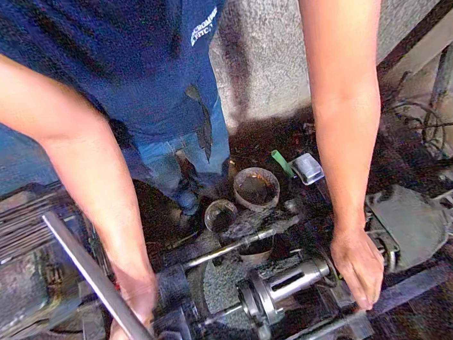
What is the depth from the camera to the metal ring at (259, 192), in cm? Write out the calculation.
Edges: (233, 189), (280, 189)
Real span across the view ≈ 12.5 cm
Apparent span = 280 - 233 = 47 px
Focal length ≈ 220 px
Distance from the camera = focal length × real span / apparent span = 220 × 12.5 / 47 = 58.5 cm
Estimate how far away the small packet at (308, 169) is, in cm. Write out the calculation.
Edges: (299, 156), (315, 182)
Real span across the view ≈ 8.5 cm
Apparent span = √((315 - 299)² + (182 - 156)²) = 31 px
Distance from the camera = focal length × real span / apparent span = 220 × 8.5 / 31 = 60.3 cm
